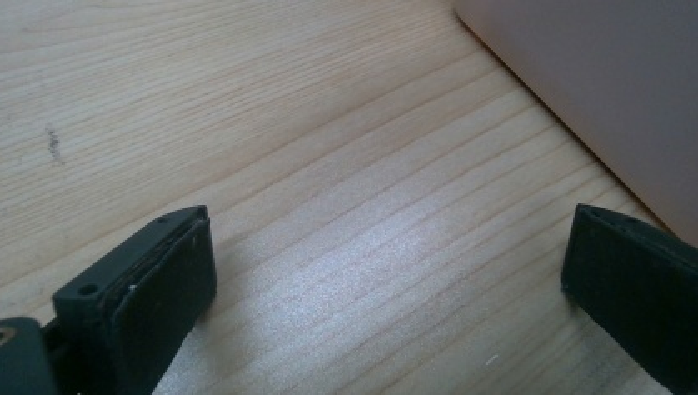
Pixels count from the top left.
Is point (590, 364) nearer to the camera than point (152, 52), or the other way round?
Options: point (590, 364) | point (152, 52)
point (590, 364)
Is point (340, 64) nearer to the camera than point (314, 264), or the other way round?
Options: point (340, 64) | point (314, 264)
point (314, 264)
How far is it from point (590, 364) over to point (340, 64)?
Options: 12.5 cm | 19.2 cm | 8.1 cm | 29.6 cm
12.5 cm
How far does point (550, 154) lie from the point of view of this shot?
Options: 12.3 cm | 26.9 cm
12.3 cm
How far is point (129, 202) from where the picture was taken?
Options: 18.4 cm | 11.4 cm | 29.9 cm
11.4 cm
